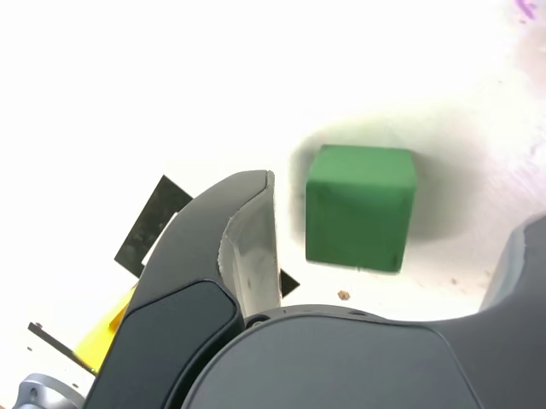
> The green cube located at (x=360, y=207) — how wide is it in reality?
About 0.040 m, judging by the image.
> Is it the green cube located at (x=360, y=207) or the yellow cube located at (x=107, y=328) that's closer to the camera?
The green cube is closer.
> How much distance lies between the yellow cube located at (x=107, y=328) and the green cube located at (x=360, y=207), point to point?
About 0.122 m.
